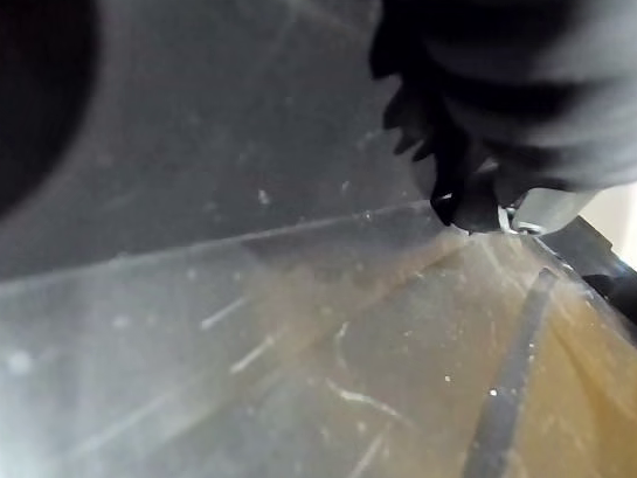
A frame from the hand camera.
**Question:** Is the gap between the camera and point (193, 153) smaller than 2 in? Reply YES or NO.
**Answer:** NO

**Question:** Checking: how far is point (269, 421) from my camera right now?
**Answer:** 2.5 in

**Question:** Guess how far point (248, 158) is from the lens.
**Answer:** 2.9 in

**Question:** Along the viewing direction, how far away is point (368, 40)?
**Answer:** 2.9 in

